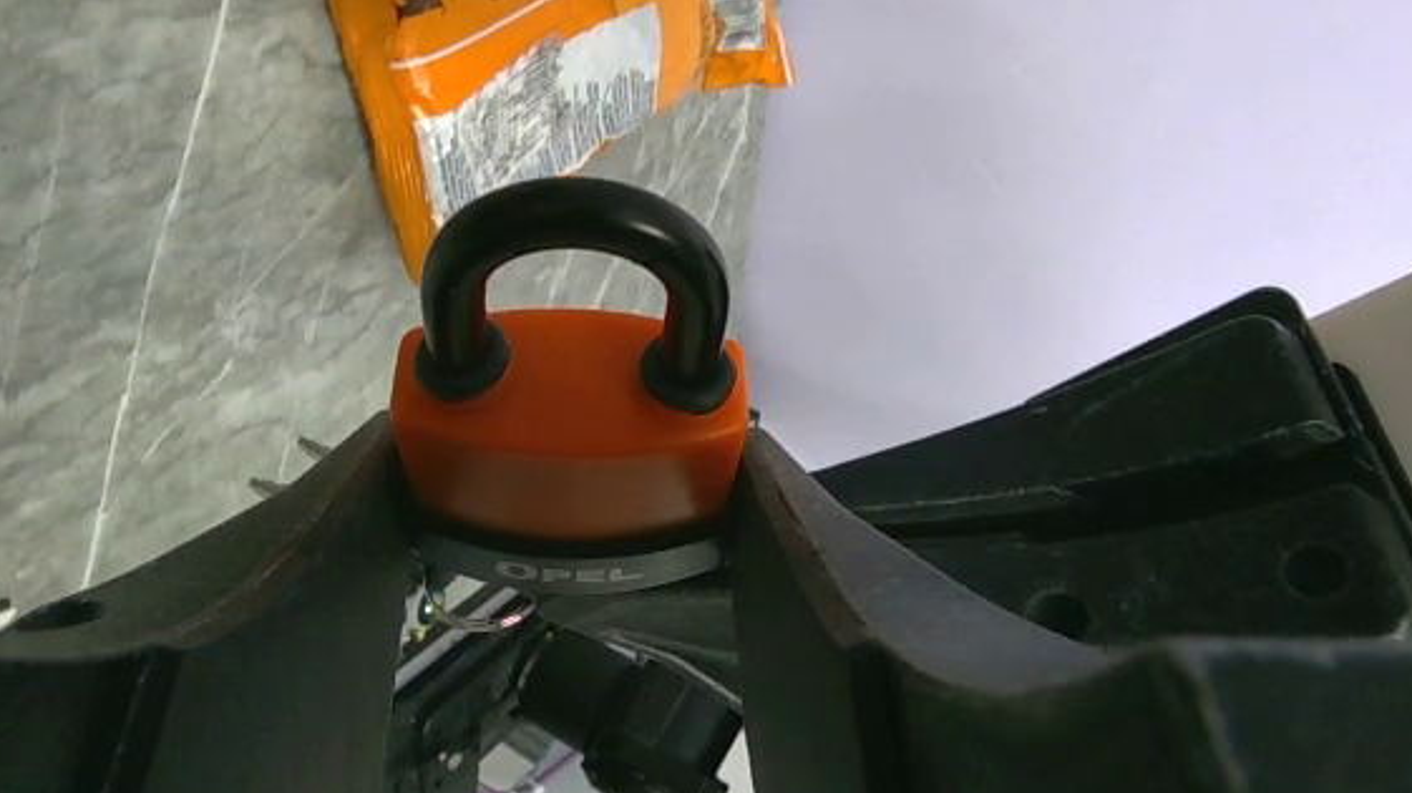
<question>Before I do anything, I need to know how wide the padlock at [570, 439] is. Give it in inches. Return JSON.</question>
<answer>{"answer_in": 1.7}</answer>
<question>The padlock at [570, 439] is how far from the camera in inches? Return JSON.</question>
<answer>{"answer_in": 4.6}</answer>
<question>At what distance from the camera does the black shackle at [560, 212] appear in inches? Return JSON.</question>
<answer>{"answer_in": 4.0}</answer>
